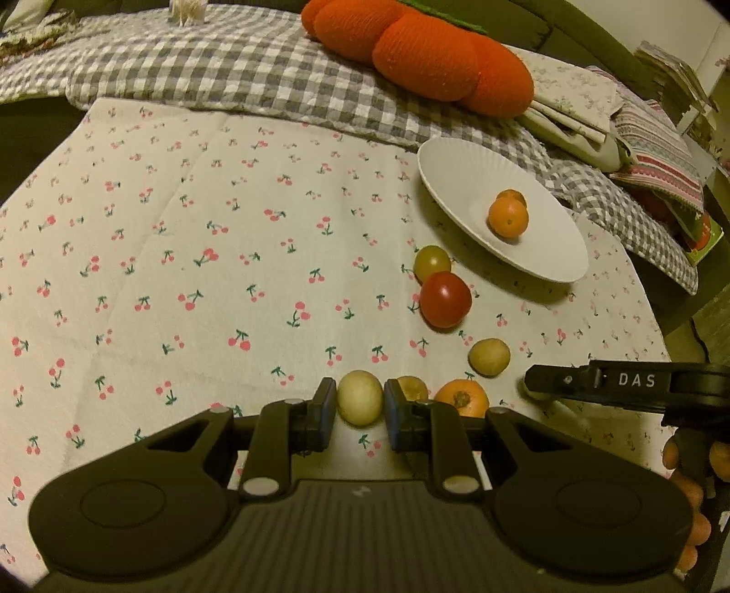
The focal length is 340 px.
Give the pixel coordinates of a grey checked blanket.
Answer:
(228, 69)

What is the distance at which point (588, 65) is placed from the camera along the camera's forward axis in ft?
2.085

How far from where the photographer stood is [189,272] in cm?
20.3

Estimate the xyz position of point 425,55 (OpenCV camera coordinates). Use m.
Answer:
(0.072, -0.279, 0.297)

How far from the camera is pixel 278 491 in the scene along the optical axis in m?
0.059

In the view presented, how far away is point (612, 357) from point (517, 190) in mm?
226

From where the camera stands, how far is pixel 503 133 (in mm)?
414

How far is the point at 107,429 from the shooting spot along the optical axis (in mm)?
134

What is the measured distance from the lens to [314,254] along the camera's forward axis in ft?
0.787

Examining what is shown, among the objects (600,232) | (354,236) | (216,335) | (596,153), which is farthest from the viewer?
(596,153)

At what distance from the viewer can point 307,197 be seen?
0.894 ft

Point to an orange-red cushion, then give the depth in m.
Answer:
(424, 50), 0.295 m

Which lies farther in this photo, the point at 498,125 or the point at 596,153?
the point at 596,153

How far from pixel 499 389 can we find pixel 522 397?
2.2cm

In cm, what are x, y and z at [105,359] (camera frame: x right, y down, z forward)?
(-14.6, 3.0, 15.3)

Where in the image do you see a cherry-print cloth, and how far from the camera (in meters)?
(183,228), 0.219 meters

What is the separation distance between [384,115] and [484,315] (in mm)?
255

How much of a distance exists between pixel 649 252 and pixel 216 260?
729 mm

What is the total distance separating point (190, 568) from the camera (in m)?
0.036

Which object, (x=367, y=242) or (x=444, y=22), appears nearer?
(x=367, y=242)

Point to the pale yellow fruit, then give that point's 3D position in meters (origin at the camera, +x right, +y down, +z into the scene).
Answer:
(359, 404), at (-0.001, 0.048, 0.163)
